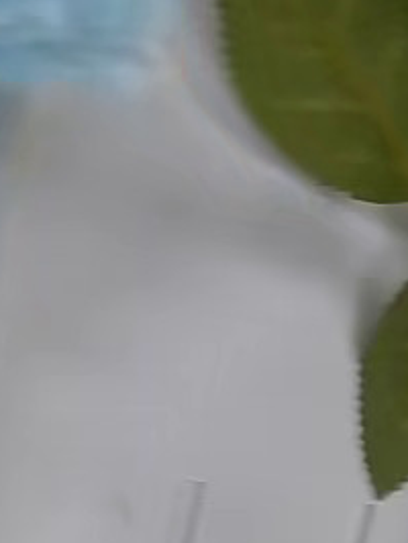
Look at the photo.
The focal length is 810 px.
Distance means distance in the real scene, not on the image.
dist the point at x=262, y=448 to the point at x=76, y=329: 57 mm
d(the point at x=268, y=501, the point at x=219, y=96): 102 mm
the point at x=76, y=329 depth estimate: 188 mm
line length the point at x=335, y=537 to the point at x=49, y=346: 92 mm
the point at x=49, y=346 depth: 186 mm
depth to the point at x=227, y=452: 202 mm
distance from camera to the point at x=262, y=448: 204 mm
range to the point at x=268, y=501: 205 mm
